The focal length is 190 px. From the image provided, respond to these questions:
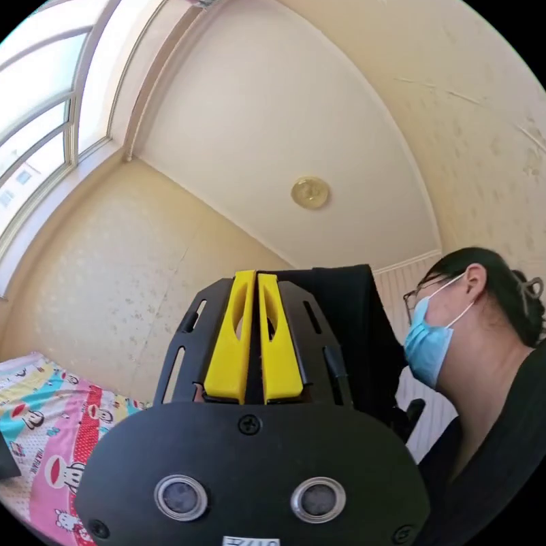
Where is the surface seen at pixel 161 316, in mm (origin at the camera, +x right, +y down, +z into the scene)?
(-1228, 473, 1848)

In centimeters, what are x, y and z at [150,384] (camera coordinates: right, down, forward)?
(-123.2, 113.6, 149.8)

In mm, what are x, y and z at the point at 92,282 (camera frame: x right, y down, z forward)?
(-1913, 85, 1464)

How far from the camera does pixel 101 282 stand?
5.046 feet

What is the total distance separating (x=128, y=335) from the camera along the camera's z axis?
5.076 ft

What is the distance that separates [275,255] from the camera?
319.5 centimetres

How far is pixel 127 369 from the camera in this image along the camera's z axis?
140.8cm

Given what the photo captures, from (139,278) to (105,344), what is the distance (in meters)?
0.831

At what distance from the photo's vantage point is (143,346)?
161.2cm

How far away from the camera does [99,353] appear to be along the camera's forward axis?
1273mm

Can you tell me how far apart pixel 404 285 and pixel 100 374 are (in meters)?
3.913

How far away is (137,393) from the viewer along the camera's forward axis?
1370mm

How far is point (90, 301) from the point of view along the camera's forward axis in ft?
4.580

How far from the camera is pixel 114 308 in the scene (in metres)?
1.544

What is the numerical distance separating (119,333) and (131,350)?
0.718 ft
